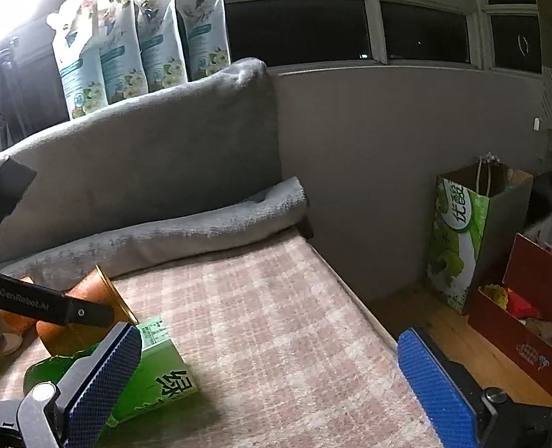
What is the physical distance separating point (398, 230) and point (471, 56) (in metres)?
1.42

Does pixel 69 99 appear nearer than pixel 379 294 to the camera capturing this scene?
Yes

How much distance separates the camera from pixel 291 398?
177 mm

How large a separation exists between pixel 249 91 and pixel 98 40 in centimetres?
25.9

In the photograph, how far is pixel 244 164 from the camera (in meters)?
0.38

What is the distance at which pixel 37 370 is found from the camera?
0.461 ft

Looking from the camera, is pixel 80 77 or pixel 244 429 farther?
pixel 80 77

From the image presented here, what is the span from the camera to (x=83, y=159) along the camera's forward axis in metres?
0.31

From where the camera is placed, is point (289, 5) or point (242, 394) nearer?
point (242, 394)

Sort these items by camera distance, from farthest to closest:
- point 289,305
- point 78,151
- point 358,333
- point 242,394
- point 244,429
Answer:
point 78,151
point 289,305
point 358,333
point 242,394
point 244,429

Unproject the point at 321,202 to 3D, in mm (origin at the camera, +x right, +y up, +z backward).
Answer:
(63, 30, -435)

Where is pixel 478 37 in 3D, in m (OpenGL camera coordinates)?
(1.057, 0.982, -1.143)

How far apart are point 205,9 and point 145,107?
21.5 cm

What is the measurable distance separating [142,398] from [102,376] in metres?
0.10

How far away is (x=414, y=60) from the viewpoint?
1.15 metres

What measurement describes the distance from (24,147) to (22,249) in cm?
14.1

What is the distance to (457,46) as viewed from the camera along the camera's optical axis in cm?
118.0

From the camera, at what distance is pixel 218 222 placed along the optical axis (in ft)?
1.10

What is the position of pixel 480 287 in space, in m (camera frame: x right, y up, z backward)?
(0.339, -0.100, -0.427)

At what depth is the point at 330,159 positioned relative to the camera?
41.1 centimetres

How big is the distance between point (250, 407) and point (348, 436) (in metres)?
0.07

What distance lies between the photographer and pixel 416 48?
1.14 metres

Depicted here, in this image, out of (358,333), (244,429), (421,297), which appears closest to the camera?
(244,429)
